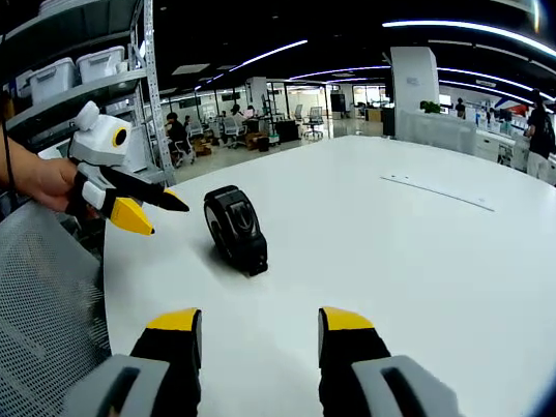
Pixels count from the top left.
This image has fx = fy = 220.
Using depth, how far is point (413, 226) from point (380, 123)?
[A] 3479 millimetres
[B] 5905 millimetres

[B]

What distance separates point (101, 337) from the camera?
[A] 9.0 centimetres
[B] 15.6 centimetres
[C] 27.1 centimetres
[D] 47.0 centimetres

[B]

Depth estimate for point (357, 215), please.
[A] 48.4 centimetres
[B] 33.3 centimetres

[B]

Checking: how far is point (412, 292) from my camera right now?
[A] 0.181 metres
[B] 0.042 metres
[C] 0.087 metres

[A]

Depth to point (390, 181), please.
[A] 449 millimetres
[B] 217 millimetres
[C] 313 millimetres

[A]

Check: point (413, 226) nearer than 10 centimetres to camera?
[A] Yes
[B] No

[B]

